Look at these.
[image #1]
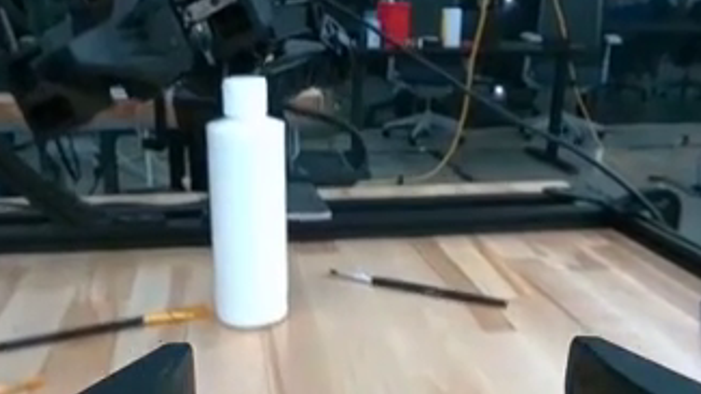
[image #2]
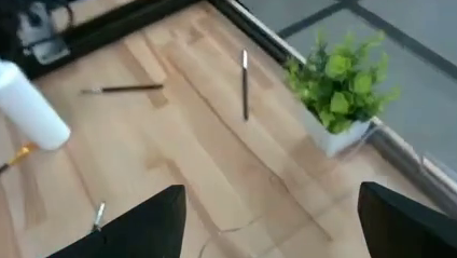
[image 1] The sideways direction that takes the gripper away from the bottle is right.
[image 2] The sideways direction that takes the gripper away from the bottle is right.
